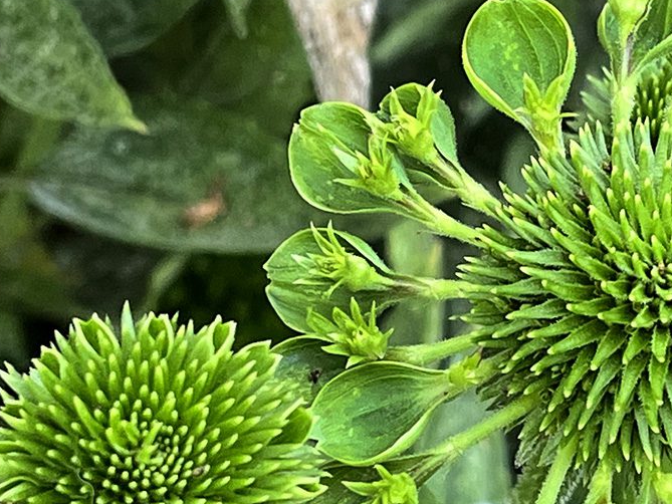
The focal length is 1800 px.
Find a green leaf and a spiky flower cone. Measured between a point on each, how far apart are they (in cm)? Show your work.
Green leaf: pixel (176, 184), depth ≈ 25.1 cm
Spiky flower cone: pixel (634, 306), depth ≈ 17.1 cm
Difference across the image ≈ 6.0 cm
Depth difference = 25.1 − 17.1 = 8.0 cm
Total distance = √(difference across the image² + depth difference²) = √(6.0² + 8.0²) = 10.0 cm
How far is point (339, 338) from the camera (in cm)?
17.2
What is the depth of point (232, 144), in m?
0.250
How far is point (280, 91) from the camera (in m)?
0.270
